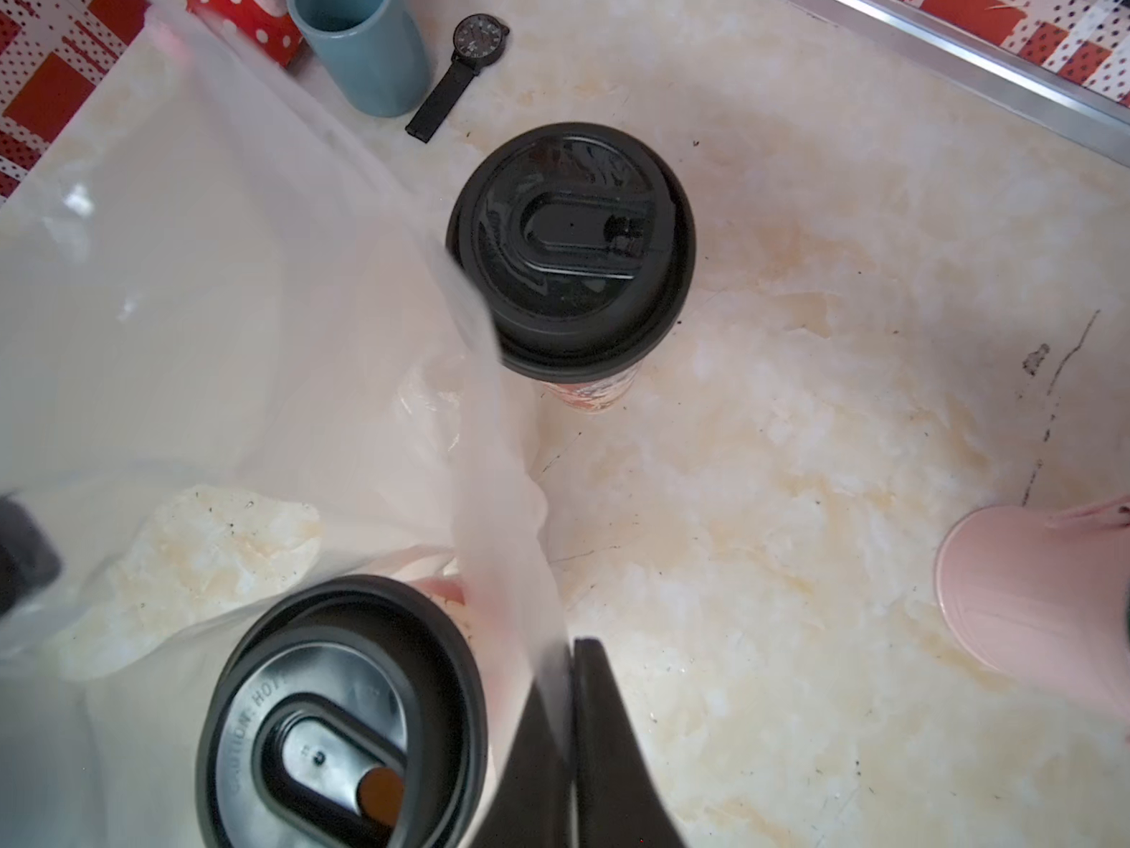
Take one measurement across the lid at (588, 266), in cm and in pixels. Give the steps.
Actual span ≈ 8.3 cm
Edges: (523, 134), (635, 362)
Span in pixels = √((635 - 523)² + (362 - 134)²) = 254 px
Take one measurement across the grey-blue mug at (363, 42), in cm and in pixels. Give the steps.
Actual span ≈ 7.0 cm
Edges: (320, 61), (414, 22)
Span in pixels = √((414 - 320)² + (61 - 22)²) = 102 px
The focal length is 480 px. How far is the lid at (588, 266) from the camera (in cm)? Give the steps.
Distance from the camera = focal length × actual span / span in pixels = 480 × 8.3 / 254 = 15.7 cm
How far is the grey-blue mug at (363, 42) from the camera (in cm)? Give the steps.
Distance from the camera = focal length × actual span / span in pixels = 480 × 7.0 / 102 = 32.9 cm
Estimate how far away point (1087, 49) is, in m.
0.35
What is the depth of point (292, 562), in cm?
33.4
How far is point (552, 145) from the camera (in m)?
0.17
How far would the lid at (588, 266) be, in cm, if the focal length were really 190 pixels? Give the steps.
Distance from the camera = focal length × actual span / span in pixels = 190 × 8.3 / 254 = 6.2 cm
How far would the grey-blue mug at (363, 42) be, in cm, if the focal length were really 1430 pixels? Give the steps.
Distance from the camera = focal length × actual span / span in pixels = 1430 × 7.0 / 102 = 98.1 cm
